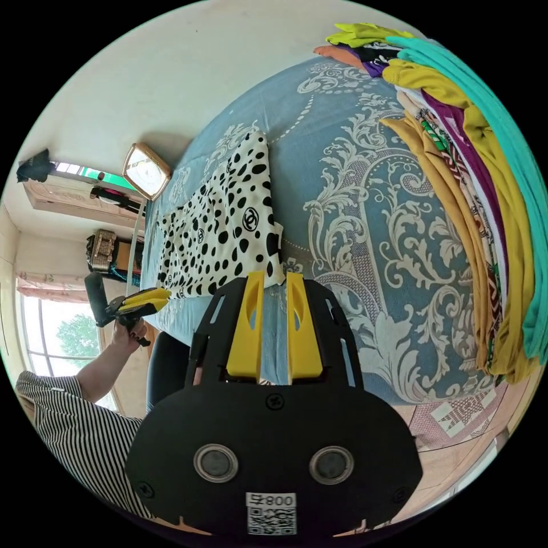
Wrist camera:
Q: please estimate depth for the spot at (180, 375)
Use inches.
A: 19.1
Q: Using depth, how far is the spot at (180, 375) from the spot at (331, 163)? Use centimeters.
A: 77.6
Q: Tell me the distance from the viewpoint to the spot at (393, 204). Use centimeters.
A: 15.8
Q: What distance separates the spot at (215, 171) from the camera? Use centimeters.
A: 38.7
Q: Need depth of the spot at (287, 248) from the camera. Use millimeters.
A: 245
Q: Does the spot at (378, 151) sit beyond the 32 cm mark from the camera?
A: No.
